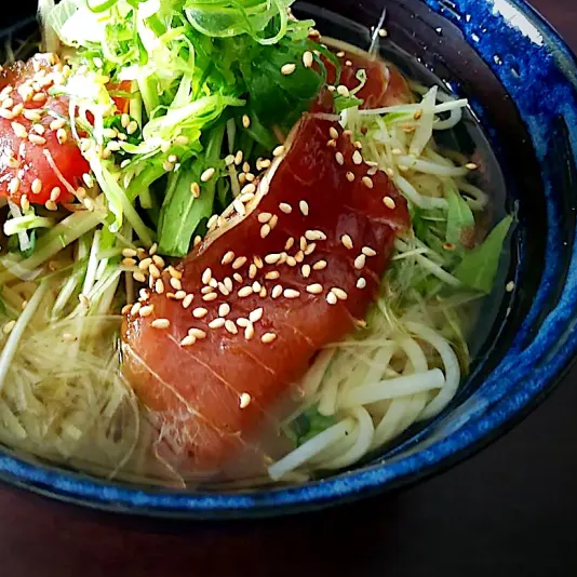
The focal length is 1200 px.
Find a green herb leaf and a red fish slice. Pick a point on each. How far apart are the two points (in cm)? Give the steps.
Green herb leaf: at (484, 259), depth ≈ 27.8 cm
Red fish slice: at (265, 296), depth ≈ 26.1 cm
Difference in the image plane ≈ 5.2 cm
Depth difference = 27.8 - 26.1 = 1.7 cm
Total distance = sqrt(difference in the image plane^2 + depth difference^2) = sqrt(5.2^2 + 1.7^2) = 5.5 cm
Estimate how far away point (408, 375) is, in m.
0.27
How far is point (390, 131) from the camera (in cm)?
28.9
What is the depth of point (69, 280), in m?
0.27
